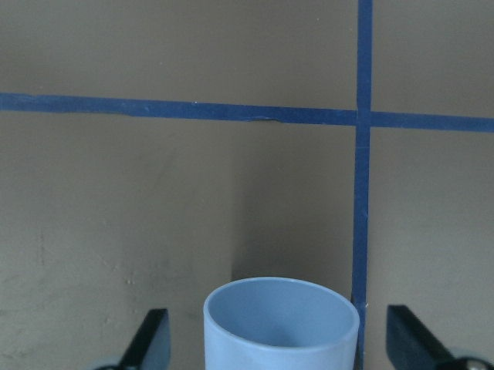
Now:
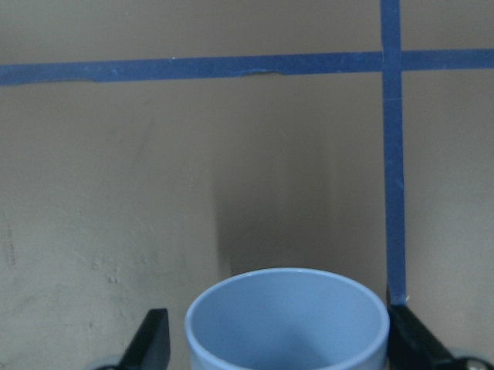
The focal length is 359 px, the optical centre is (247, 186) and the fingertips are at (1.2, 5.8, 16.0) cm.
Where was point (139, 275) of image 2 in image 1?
[152, 278]
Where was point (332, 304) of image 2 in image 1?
[310, 307]
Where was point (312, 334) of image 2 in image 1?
[294, 331]
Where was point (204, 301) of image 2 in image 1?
[215, 297]
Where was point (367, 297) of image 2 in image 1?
[342, 302]
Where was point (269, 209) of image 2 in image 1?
[263, 228]
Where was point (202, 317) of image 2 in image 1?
[215, 308]
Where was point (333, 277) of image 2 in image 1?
[312, 286]
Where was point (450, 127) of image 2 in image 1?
[404, 172]
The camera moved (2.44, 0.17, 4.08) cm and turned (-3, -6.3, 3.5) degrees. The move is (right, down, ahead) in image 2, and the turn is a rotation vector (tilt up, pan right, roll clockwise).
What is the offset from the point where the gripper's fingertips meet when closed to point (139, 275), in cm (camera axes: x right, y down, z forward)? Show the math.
Match in image 1: (152, 278)
Lens distortion: small
Without the rotation = (152, 278) rotated by (3, 6.3, -3.5) degrees = (199, 261)
Disparity in x = 199 - 139 = 60 px
Pixels from centre = 199 - 247 = -48 px
Depth = (focal length × move right - pixels from centre × move ahead) / disparity = (359 × 2.44 - (-48) × 4.08) / 60 = (875.96 - (-195.84)) / 60 = 1071.8 / 60 = 17.9 cm
Right of the camera = (x - centre x) × depth / focal length = (139 - 247) × 17.9 / 359 = -5.4 cm
Down from the camera = (y - centre y) × depth / focal length = (275 - 186) × 17.9 / 359 = 4.4 cm
Offset = (right, down, depth) - fingertips = (-5.4, 4.4, 17.9) - (1.2, 5.8, 16.0) = (-6.6, -1.4, 1.9) cm
Is that point where the fingertips would close? no
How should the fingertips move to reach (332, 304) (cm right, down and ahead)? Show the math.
Match in image 1: (310, 307)
Lens distortion: small
Without the rotation = (310, 307) rotated by (3, 6.3, -3.5) degrees = (357, 284)
Disparity in x = 357 - 332 = 25 px
Pixels from centre = 357 - 247 = 110 px
Depth = (focal length × move right - pixels from centre × move ahead) / disparity = (359 × 2.44 - 110 × 4.08) / 25 = (875.96 - 448.8) / 25 = 427.16 / 25 = 17.1 cm
Right of the camera = (x - centre x) × depth / focal length = (332 - 247) × 17.1 / 359 = 4.0 cm
Down from the camera = (y - centre y) × depth / focal length = (304 - 186) × 17.1 / 359 = 5.6 cm
Offset = (right, down, depth) - fingertips = (4.0, 5.6, 17.1) - (1.2, 5.8, 16.0) = (2.8, -0.2, 1.1) cm
Is that point where the fingertips would close? maybe
